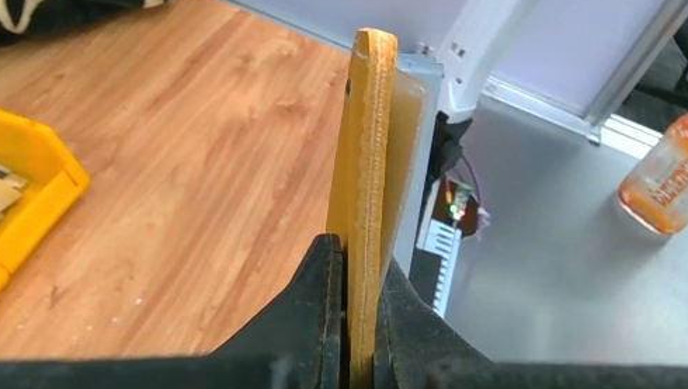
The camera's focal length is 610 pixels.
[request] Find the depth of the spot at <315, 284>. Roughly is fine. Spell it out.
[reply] eleven centimetres
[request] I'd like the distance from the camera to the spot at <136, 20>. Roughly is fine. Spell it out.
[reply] eighty-one centimetres
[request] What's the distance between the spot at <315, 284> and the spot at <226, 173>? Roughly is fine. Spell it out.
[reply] fifty-nine centimetres
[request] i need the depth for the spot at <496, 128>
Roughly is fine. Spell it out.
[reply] eighty-six centimetres
